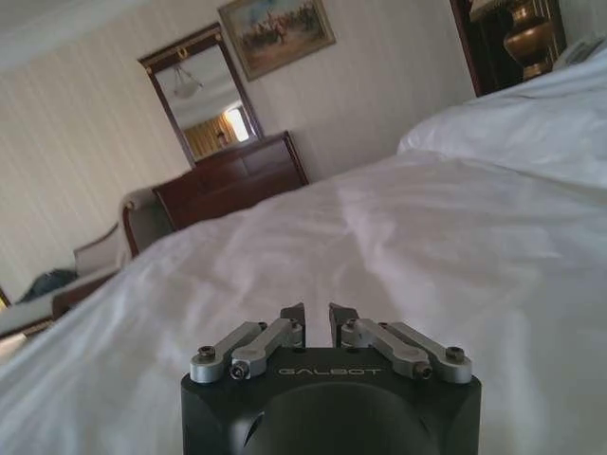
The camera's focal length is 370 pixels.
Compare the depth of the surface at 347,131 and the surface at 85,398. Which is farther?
surface at 347,131

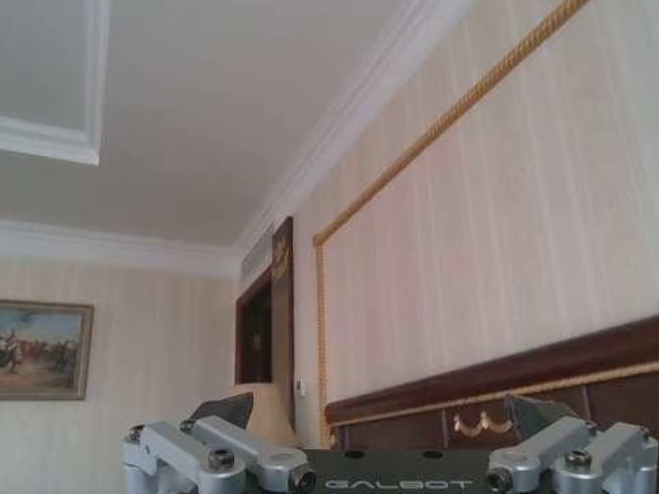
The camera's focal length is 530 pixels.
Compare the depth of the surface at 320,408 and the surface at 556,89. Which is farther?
surface at 320,408

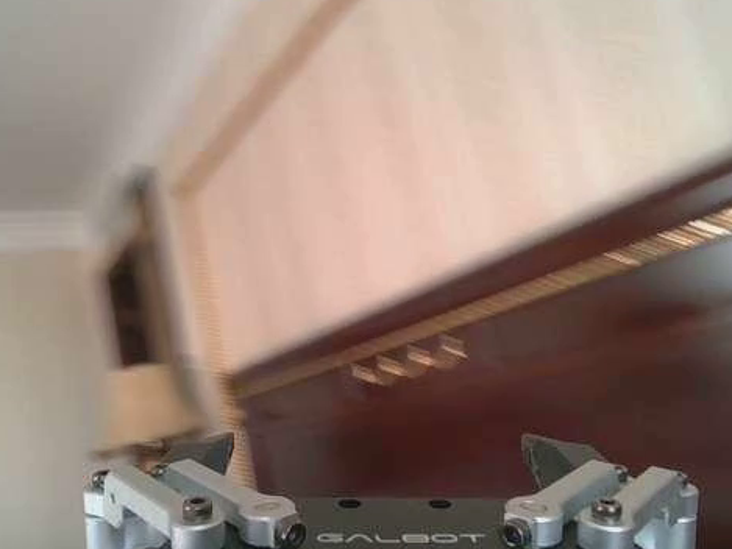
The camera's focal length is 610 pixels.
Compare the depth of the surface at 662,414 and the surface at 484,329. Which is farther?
surface at 484,329

